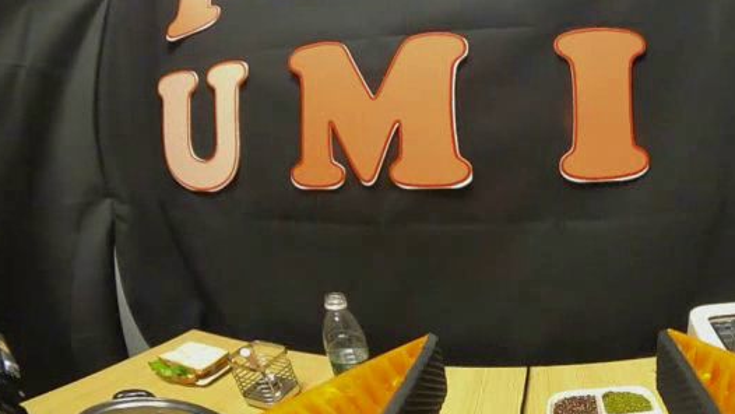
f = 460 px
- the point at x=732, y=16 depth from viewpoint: 55.5cm.
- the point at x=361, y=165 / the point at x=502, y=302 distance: 38.5cm.
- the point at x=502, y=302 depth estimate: 78.7cm.
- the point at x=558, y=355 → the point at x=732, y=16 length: 82.8cm.
